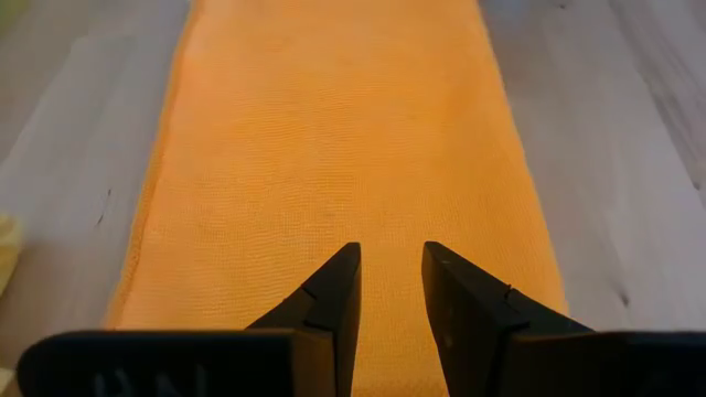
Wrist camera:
> how to center the jaws on the cloth at (343, 145)? left or right, up or down, how much
1.7 centimeters to the left / 1.9 centimeters up
> depth of the cloth at (343, 145)
around 19.1 centimeters
